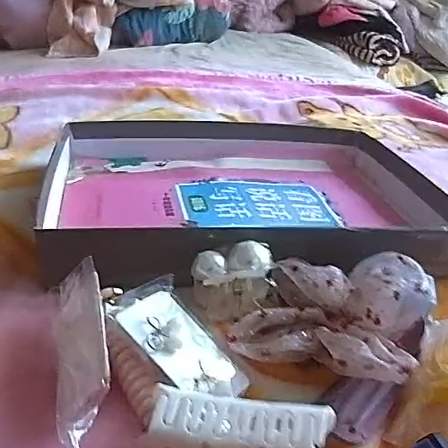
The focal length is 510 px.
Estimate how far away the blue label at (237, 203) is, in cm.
42.8
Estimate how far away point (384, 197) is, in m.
0.447
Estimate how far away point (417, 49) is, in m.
1.580
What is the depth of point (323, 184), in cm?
45.4
